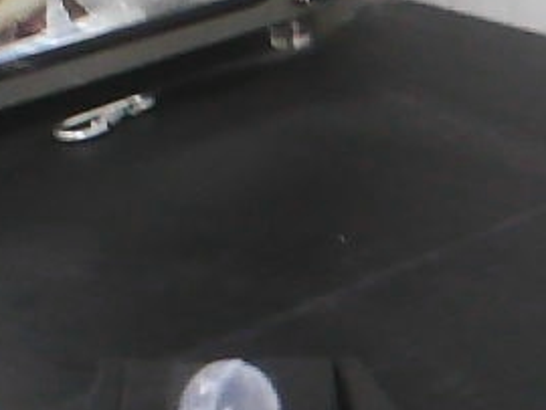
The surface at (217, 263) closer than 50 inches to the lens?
yes
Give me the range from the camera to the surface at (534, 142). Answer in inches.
29.3 inches
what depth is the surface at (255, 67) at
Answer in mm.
971 millimeters
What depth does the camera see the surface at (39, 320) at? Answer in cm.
58.0 centimeters
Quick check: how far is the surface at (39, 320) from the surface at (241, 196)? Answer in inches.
7.3 inches
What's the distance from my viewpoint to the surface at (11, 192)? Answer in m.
0.760 meters
